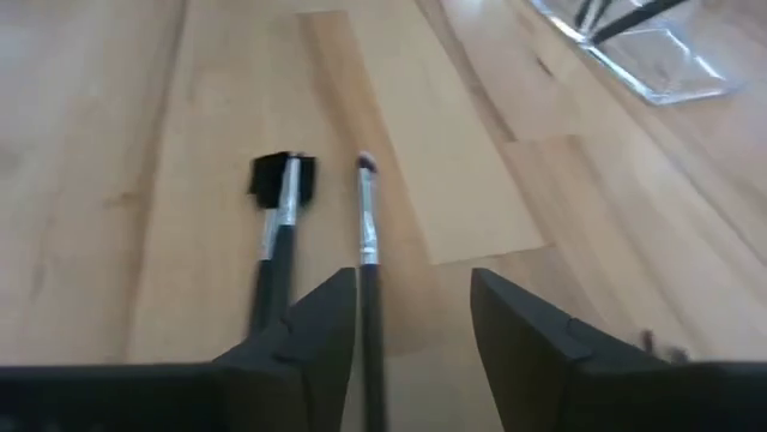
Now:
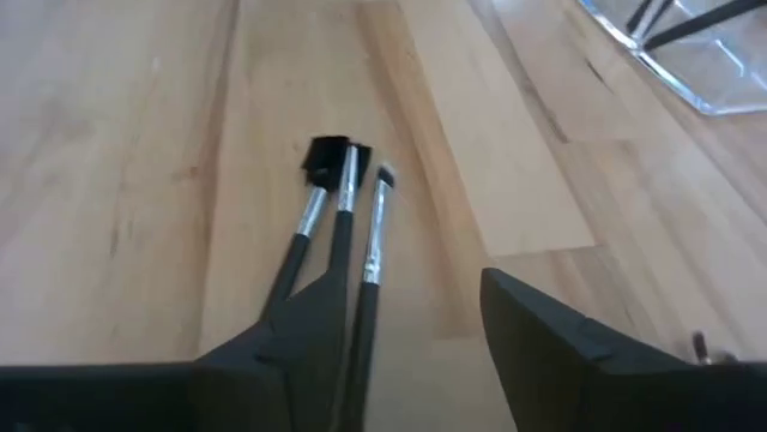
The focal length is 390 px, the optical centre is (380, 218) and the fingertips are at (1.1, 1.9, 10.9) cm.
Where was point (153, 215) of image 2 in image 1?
[83, 246]
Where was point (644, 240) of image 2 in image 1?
[594, 238]
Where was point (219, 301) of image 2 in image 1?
[148, 334]
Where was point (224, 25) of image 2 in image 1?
[167, 45]
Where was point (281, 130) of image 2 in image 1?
[222, 150]
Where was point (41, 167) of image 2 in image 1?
out of view
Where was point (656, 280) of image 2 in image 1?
[608, 280]
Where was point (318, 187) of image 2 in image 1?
[270, 209]
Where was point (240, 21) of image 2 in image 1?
[184, 39]
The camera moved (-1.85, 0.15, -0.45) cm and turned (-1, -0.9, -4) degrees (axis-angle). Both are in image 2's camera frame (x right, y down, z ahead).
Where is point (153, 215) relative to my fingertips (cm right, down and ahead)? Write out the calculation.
Same point in image 1: (83, 246)
Lens distortion: small
With the camera's turn undone = (83, 246) rotated by (1, 0.9, 4) degrees = (92, 219)
Shift in x = 92 - 153 = -61 px
Pixels from centre = 92 - 380 = -288 px
Depth = (focal length * move right - pixels from centre * move ahead) / shift = (390 * (-1.85) - (-288) * (-0.45)) / (-61) = (-721.5 - 129.6) / (-61) = -851.1 / (-61) = 14.0 cm
Right of the camera = (x - centre x) * depth / focal length = (153 - 380) * 14.0 / 390 = -8.1 cm
Down from the camera = (y - centre y) * depth / focal length = (215 - 218) * 14.0 / 390 = -0.1 cm
Offset = (right, down, depth) - fingertips = (-8.1, -0.1, 14.0) - (1.1, 1.9, 10.9) = (-9.2, -2.0, 3.1) cm
Between the fingers? no
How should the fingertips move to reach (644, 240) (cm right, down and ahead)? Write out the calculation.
Same point in image 1: (594, 238)
Lens distortion: small
With the camera's turn undone = (594, 238) rotated by (1, 0.9, 4) degrees = (600, 247)
Shift in x = 600 - 644 = -44 px
Pixels from centre = 600 - 380 = 220 px
Depth = (focal length * move right - pixels from centre * move ahead) / shift = (390 * (-1.85) - 220 * (-0.45)) / (-44) = (-721.5 - (-99)) / (-44) = -622.5 / (-44) = 14.1 cm
Right of the camera = (x - centre x) * depth / focal length = (644 - 380) * 14.1 / 390 = 9.5 cm
Down from the camera = (y - centre y) * depth / focal length = (240 - 218) * 14.1 / 390 = 0.8 cm
Offset = (right, down, depth) - fingertips = (9.5, 0.8, 14.1) - (1.1, 1.9, 10.9) = (8.4, -1.1, 3.2) cm
Between the fingers? no
